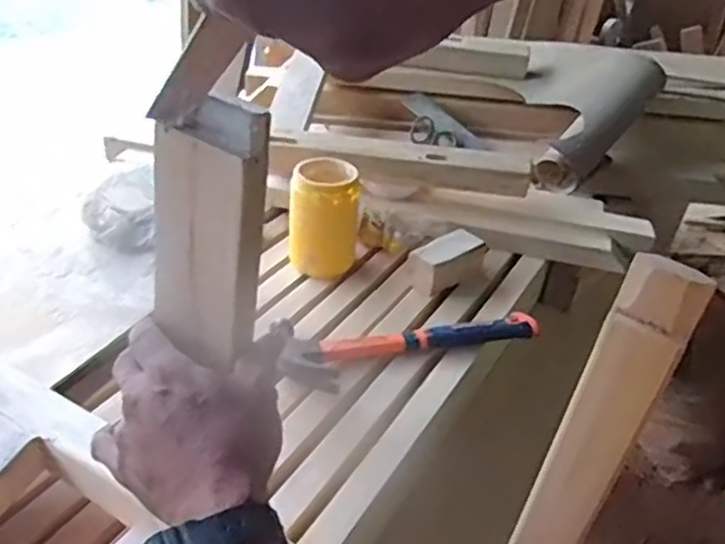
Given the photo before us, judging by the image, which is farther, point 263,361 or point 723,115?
point 723,115

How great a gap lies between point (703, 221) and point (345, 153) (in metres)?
1.173

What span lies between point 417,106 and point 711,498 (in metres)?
1.274

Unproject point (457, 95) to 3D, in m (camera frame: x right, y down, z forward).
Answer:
(0.181, -0.334, 1.348)

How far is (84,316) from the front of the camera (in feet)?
2.772

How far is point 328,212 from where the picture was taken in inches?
36.56

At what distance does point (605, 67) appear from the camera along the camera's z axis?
1.249 m

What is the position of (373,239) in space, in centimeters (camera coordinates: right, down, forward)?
(1.6, -4.8, 105.2)

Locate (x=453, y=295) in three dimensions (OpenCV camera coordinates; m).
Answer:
(0.127, 0.033, 0.983)

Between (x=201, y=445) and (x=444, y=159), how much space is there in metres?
0.770

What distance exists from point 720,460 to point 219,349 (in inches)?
69.03

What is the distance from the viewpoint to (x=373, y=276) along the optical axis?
0.973 meters

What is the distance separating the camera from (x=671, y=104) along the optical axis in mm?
1306

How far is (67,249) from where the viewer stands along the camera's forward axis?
3.163 feet

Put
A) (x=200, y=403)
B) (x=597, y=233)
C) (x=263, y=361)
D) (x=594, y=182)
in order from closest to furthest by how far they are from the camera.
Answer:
(x=200, y=403) < (x=263, y=361) < (x=597, y=233) < (x=594, y=182)

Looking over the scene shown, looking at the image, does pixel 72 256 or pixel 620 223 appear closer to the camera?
pixel 72 256

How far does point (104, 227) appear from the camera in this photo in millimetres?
978

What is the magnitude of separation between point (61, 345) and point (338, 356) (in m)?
0.311

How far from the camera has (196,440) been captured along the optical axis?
379mm

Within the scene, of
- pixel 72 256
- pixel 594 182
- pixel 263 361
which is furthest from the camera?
pixel 594 182

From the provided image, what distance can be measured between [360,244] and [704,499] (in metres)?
1.298

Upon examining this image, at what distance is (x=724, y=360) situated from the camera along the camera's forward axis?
172.8cm

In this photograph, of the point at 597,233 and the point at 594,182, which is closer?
the point at 597,233
